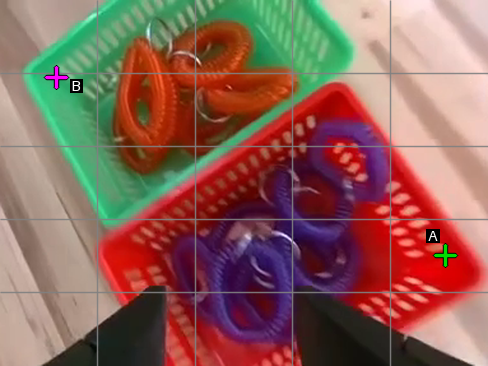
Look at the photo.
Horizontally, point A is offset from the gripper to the right.
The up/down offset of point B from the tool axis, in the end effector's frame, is 2.2 inches up.
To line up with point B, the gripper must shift left.
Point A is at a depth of 7.4 inches.
